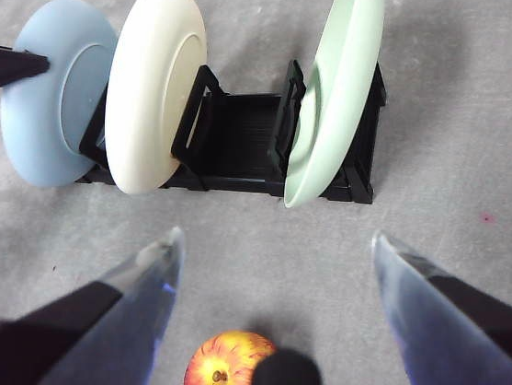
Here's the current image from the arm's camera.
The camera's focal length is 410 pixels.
Q1. Nudging the blue plate seen at (48, 108) so it sits further from the image's vertical centre line means moving it which way, right or left? Return JSON.
A1. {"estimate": "left"}

Q2. If the camera swivels sideways, in which direction, right or left, does the blue plate seen at (48, 108) get centred before it is lost? Return JSON.
A2. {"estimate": "left"}

